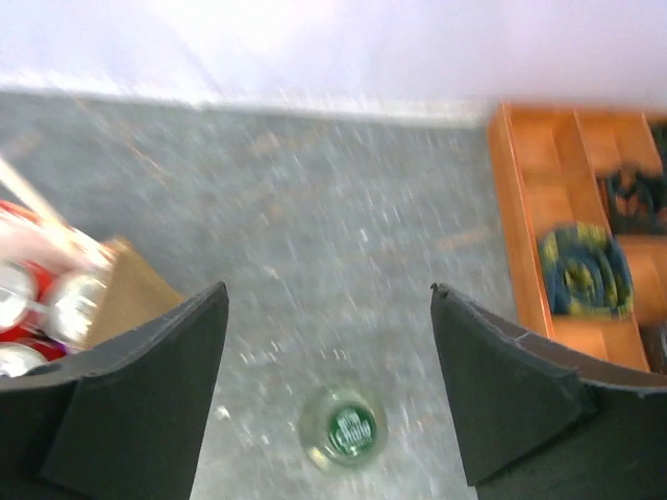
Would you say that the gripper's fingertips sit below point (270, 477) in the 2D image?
No.
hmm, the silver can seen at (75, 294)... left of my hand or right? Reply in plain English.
Going by the photo, left.
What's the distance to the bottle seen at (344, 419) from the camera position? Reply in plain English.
It's roughly 10.2 in from the lens.
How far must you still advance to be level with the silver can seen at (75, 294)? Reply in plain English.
Approx. 3.1 in.
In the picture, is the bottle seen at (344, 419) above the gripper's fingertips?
No.
